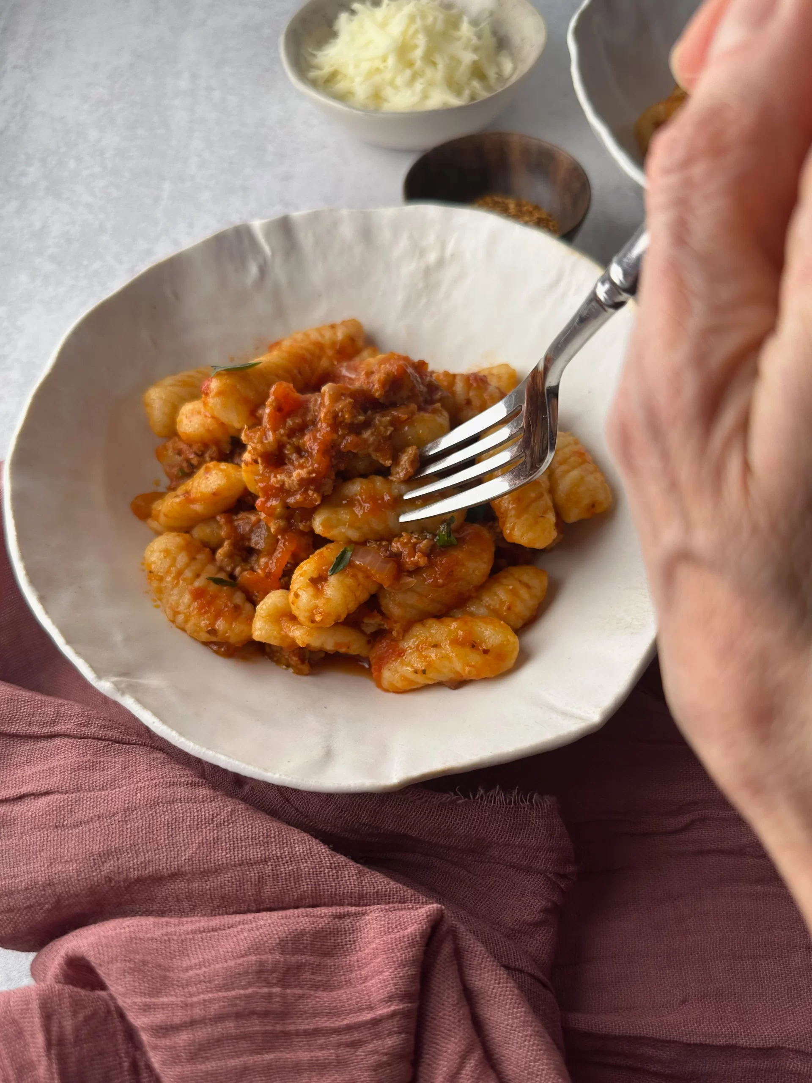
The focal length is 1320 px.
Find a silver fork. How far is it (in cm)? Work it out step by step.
Position in the image: (522, 407)
Opposite edges: (409, 522), (648, 234)
Size in the image = √((648 - 409)² + (522 - 234)²) = 374 px
True size ≈ 12.2 cm
Distance from the camera = focal length · true size / size in the image = 1320 · 12.2 / 374 = 43.1 cm
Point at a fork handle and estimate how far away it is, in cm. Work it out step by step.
Position in the image: (596, 306)
Opposite edges: (544, 385), (646, 231)
Size in the image = √((646 - 544)² + (385 - 231)²) = 185 px
True size ≈ 5.3 cm
Distance from the camera = focal length · true size / size in the image = 1320 · 5.3 / 185 = 37.8 cm
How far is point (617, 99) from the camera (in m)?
0.507
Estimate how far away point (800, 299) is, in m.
0.268
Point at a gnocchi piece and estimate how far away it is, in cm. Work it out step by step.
Position in the image: (278, 366)
Opposite edges: (208, 410), (362, 327)
Size in the image = √((362 - 208)² + (410 - 327)²) = 175 px
True size ≈ 6.2 cm
Distance from the camera = focal length · true size / size in the image = 1320 · 6.2 / 175 = 46.8 cm
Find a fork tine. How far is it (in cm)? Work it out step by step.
Position in the image: (469, 497)
Opposite edges: (401, 521), (532, 474)
Size in the image = √((532 - 401)² + (521 - 474)²) = 139 px
True size ≈ 4.6 cm
Distance from the camera = focal length · true size / size in the image = 1320 · 4.6 / 139 = 43.7 cm
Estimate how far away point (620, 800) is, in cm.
43.6
